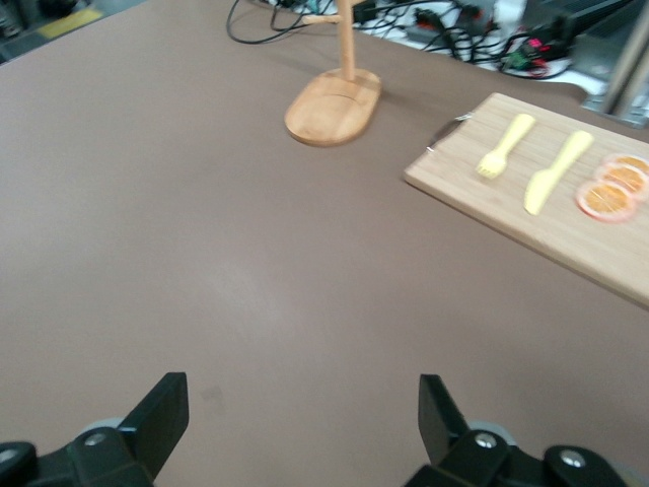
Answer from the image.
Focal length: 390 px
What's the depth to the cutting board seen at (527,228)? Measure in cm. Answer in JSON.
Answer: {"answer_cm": 45.4}
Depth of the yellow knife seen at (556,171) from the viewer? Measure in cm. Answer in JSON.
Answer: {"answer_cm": 49.3}
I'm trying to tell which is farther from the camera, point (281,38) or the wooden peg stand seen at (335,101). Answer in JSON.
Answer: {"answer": "point (281,38)"}
